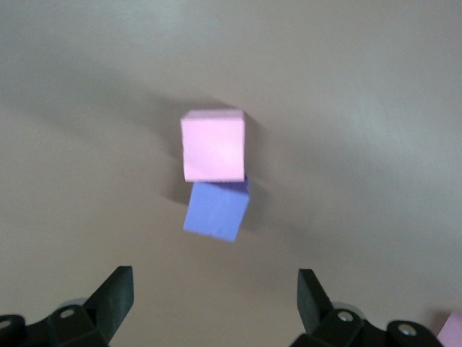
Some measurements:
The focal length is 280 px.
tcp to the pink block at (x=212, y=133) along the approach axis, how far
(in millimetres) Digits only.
112
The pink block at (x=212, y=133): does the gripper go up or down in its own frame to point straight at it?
up
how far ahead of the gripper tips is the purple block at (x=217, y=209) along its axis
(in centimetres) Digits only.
13.4
